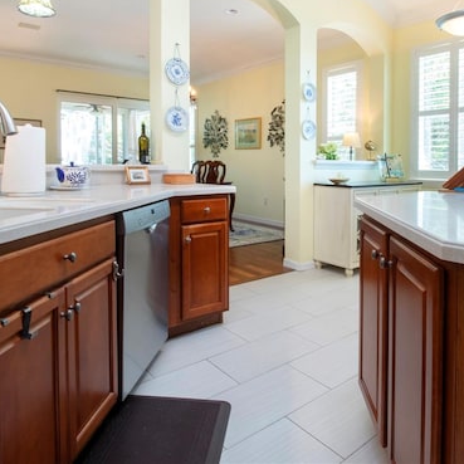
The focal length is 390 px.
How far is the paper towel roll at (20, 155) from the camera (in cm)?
169.4
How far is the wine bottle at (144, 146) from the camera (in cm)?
299.6
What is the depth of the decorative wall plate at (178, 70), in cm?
266.8
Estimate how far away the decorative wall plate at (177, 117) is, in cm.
268.6
